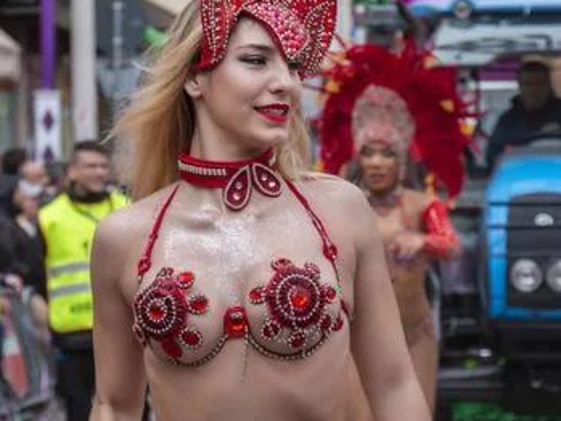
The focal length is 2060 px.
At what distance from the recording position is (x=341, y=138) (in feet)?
28.8

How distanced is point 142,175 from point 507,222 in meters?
6.13

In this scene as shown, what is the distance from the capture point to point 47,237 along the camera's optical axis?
1063 centimetres

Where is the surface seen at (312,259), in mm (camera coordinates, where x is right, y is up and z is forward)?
(65, -100, 4199)

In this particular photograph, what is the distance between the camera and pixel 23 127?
32557mm

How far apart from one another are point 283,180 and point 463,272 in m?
6.77

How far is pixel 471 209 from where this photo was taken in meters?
11.2

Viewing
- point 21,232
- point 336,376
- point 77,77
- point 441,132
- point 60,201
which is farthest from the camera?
point 77,77

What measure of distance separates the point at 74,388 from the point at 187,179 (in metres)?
6.27

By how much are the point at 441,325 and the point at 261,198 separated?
22.0ft

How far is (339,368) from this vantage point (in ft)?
13.8

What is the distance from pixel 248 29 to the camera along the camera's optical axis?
13.9 feet

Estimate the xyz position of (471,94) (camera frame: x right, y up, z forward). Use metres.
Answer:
(1.03, 0.63, 11.18)

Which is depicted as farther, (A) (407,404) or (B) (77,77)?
(B) (77,77)

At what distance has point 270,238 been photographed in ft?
13.9

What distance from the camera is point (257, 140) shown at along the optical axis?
166 inches

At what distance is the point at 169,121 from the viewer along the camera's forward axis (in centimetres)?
446

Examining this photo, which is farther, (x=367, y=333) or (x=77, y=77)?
(x=77, y=77)

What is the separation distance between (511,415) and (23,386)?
461 cm

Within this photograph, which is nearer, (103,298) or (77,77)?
(103,298)

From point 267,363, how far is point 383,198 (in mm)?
4674

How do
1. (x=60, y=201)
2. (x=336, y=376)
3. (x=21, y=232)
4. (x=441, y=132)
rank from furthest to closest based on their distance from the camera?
1. (x=21, y=232)
2. (x=60, y=201)
3. (x=441, y=132)
4. (x=336, y=376)

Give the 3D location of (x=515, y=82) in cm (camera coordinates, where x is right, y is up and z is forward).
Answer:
(129, 70, 1133)
